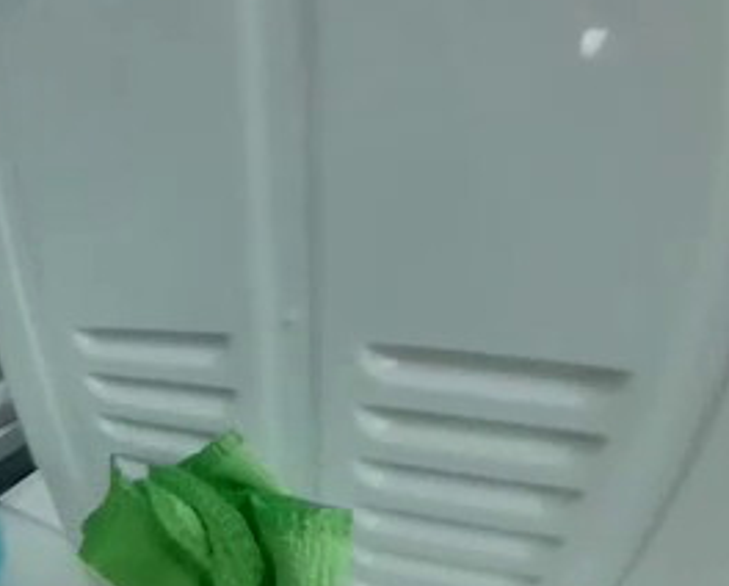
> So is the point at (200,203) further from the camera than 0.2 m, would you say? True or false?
false
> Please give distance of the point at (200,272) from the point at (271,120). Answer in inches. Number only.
1.3
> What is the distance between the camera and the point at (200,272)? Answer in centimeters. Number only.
8.5
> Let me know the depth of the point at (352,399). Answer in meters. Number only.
0.085
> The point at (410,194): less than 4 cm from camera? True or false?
false
